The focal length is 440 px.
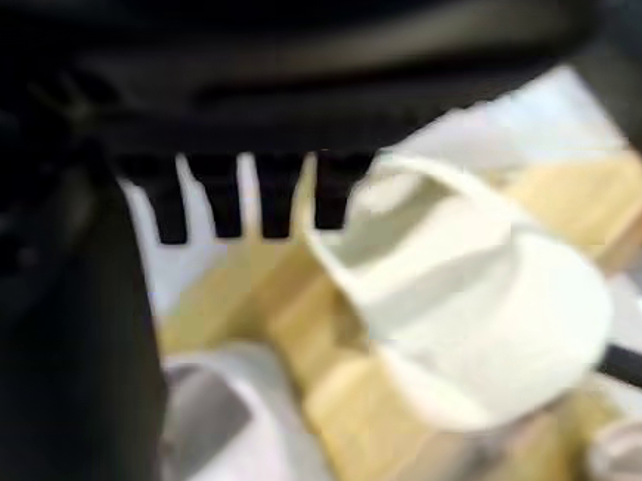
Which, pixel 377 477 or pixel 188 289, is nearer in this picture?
pixel 377 477

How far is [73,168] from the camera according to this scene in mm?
61

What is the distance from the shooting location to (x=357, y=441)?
211 millimetres

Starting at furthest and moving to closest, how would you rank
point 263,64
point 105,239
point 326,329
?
1. point 326,329
2. point 105,239
3. point 263,64

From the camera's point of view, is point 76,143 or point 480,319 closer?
point 76,143

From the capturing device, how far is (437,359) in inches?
7.54

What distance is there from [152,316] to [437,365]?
0.136m

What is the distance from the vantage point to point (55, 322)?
0.062m

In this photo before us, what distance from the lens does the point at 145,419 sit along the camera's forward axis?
8.7 centimetres

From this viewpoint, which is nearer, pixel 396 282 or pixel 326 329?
pixel 396 282

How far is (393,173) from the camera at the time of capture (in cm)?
26.5

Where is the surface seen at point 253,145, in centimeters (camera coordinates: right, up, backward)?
(-1.1, 1.4, -6.7)

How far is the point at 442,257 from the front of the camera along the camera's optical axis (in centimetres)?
21.7

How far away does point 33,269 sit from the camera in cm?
5.7

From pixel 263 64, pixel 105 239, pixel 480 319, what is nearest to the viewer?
pixel 263 64

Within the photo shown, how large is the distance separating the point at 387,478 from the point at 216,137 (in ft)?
0.589

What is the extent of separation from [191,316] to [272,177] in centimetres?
28.7

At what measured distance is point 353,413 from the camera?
221 millimetres

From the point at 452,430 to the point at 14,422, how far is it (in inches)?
6.48

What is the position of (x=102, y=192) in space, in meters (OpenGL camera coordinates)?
(-0.035, 0.008, -0.068)

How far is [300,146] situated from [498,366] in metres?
0.146

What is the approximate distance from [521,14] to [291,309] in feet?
1.107

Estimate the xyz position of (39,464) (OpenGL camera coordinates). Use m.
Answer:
(-0.045, -0.036, -0.067)
